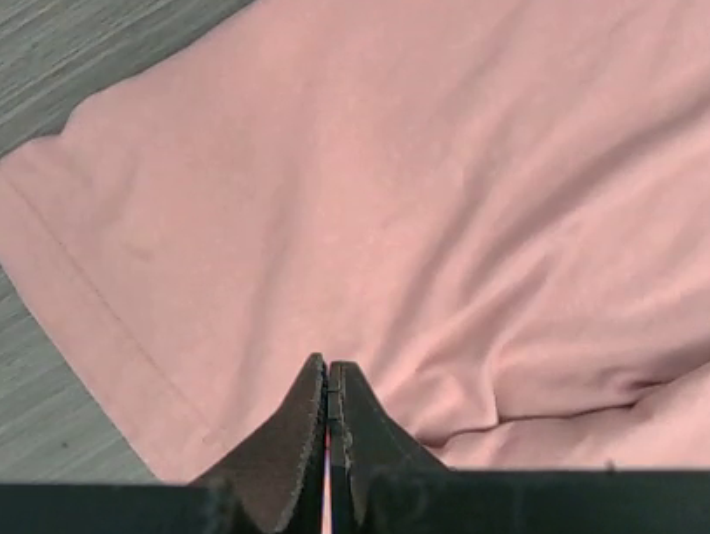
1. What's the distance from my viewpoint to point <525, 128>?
28.7 cm
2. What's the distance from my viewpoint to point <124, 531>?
3.2 cm
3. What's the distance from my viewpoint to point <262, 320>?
29.9 cm
